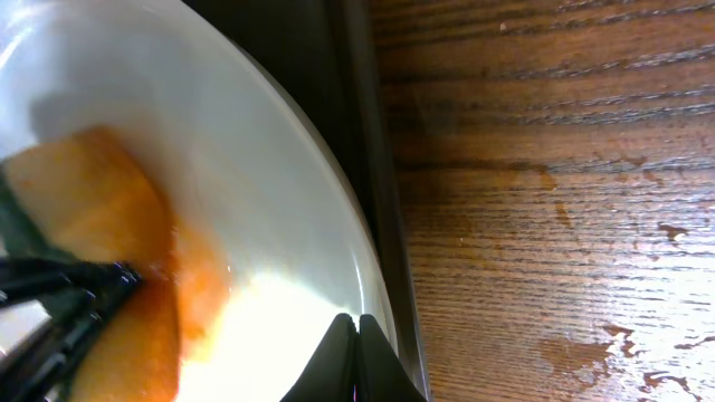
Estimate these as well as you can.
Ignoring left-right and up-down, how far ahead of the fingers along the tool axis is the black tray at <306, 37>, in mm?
23 mm.
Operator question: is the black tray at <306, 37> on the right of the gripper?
No.
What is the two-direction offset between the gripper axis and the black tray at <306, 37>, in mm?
Left by 11 mm and up by 71 mm.
